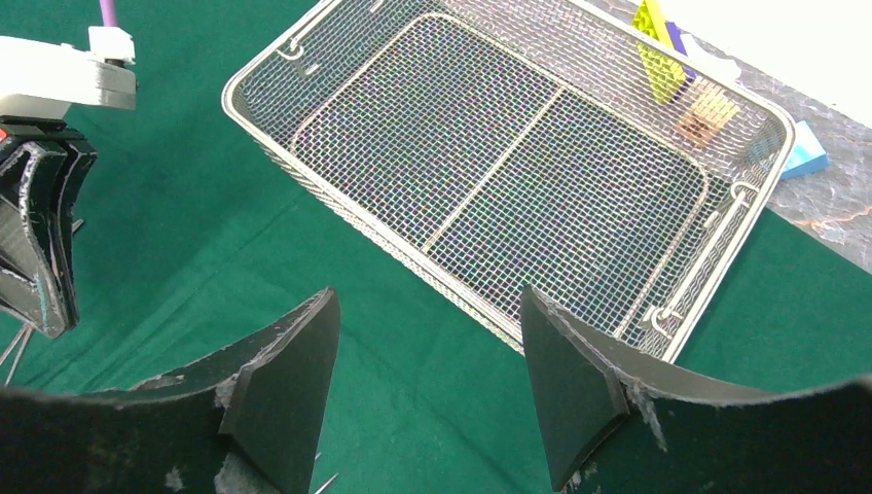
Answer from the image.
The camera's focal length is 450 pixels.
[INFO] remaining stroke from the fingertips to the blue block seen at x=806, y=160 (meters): 0.19
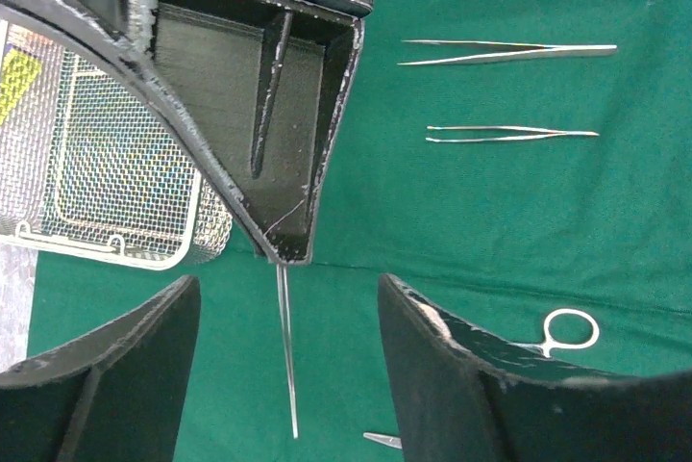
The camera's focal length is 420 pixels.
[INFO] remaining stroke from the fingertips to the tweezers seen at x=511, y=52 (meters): 0.19
